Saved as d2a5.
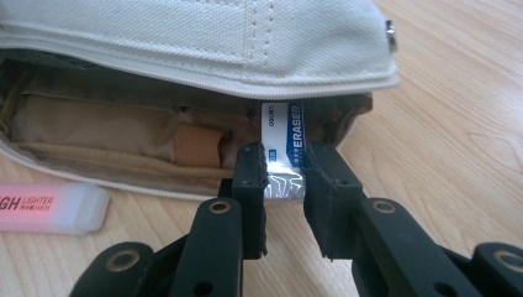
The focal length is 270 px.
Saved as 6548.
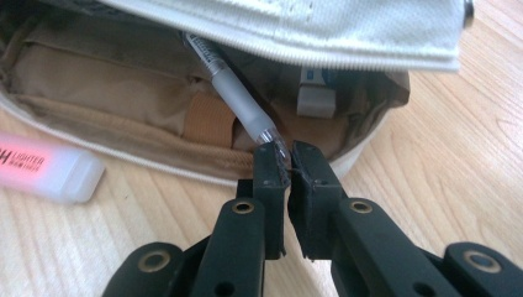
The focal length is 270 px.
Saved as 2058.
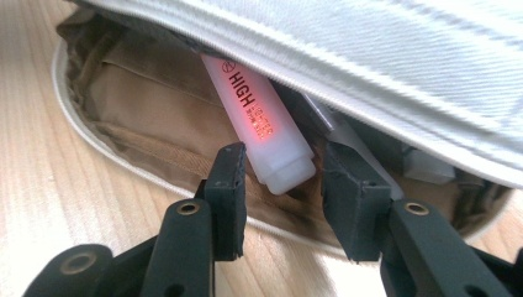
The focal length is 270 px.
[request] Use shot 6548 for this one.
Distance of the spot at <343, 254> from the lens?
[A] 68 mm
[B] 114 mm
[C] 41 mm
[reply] [A] 68 mm
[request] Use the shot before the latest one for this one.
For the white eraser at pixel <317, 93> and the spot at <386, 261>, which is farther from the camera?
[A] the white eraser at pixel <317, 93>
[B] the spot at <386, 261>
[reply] [A] the white eraser at pixel <317, 93>
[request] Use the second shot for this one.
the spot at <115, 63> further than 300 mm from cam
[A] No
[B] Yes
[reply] [A] No
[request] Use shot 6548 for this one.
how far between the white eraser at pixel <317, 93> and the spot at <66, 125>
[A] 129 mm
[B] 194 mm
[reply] [A] 129 mm
